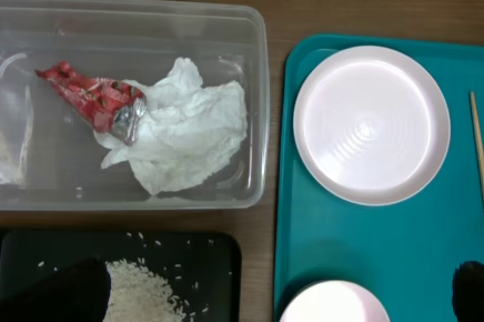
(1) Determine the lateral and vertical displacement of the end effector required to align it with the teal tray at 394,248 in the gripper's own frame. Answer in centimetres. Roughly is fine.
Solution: The gripper should go 13 cm right and 22 cm down.
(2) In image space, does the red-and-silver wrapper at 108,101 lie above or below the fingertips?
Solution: The red-and-silver wrapper at 108,101 appears above the fingertips in the camera image.
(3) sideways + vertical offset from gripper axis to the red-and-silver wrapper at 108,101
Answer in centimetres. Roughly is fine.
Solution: You'd move 17 cm left and 4 cm down.
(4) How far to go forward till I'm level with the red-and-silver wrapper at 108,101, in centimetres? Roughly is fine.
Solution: 27 cm from the fingertips.
